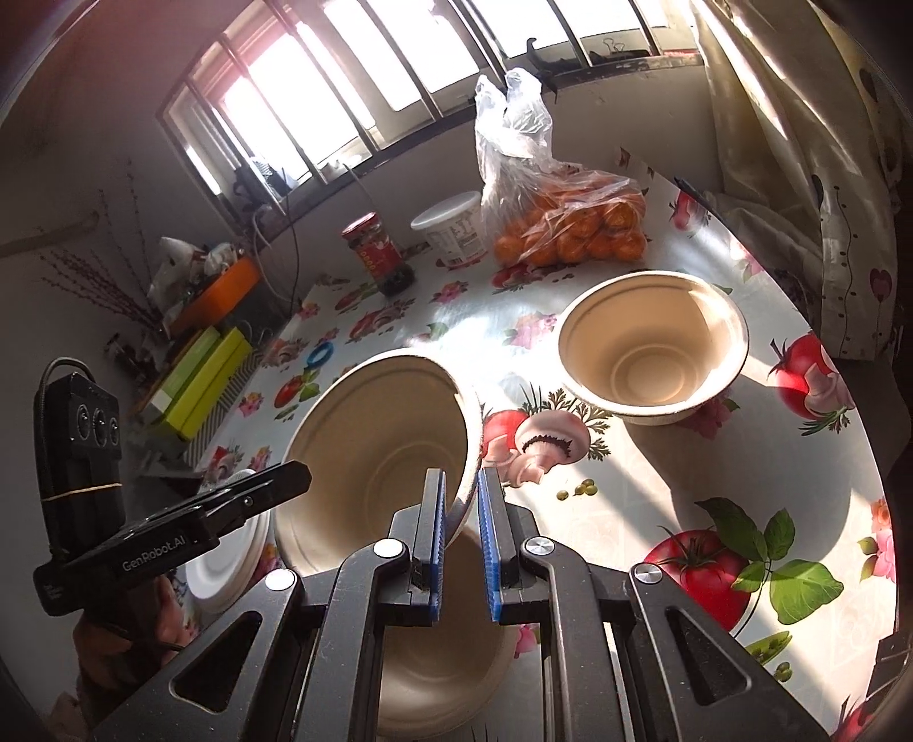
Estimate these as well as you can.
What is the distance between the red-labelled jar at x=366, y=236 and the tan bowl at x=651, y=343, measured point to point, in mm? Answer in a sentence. Measured in 3D, the distance from the red-labelled jar at x=366, y=236 to the tan bowl at x=651, y=343 is 438mm.
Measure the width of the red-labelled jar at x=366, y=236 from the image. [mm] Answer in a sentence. Edge to edge, the red-labelled jar at x=366, y=236 spans 57mm.
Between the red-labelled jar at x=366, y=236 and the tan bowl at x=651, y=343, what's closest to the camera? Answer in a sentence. Measured from the camera, the closer of the red-labelled jar at x=366, y=236 and the tan bowl at x=651, y=343 is the tan bowl.
